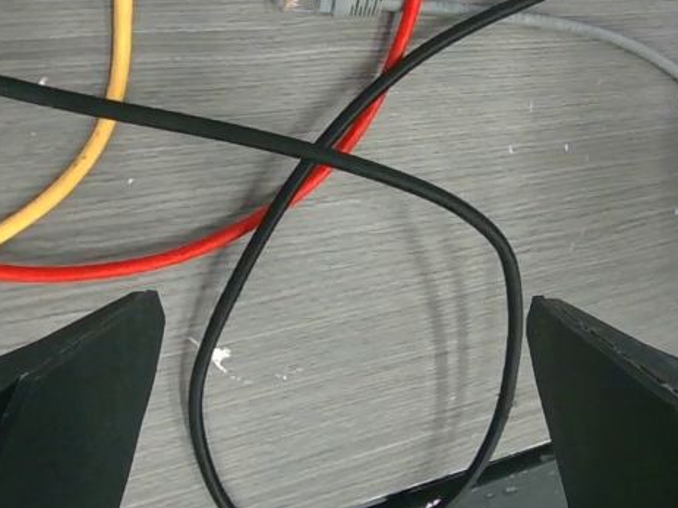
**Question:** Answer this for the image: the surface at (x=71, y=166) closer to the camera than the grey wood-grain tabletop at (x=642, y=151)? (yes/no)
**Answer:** Yes

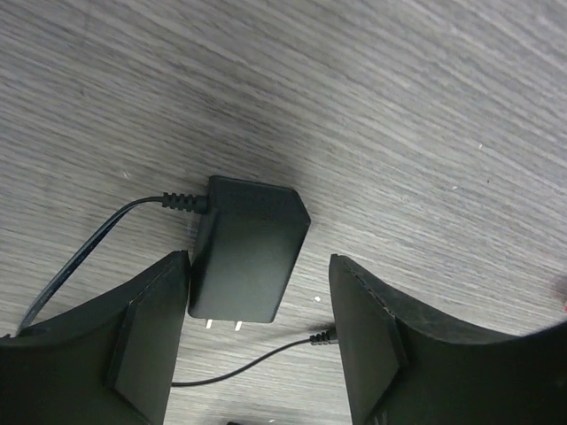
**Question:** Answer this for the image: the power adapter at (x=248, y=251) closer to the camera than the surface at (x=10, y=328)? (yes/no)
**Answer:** Yes

